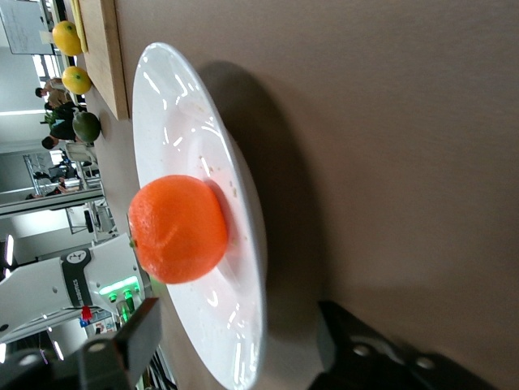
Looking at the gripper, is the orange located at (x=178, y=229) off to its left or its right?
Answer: Confirmed: left.
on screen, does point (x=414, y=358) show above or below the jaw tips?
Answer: In the photo, point (x=414, y=358) is below the jaw tips.
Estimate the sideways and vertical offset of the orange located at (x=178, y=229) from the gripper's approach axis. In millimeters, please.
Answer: Move 37 mm left and 38 mm up.
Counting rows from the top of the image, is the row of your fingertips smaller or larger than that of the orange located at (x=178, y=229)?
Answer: The row number is larger for the fingertips.
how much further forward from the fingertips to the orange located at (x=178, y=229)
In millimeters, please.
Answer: Approximately 23 mm.
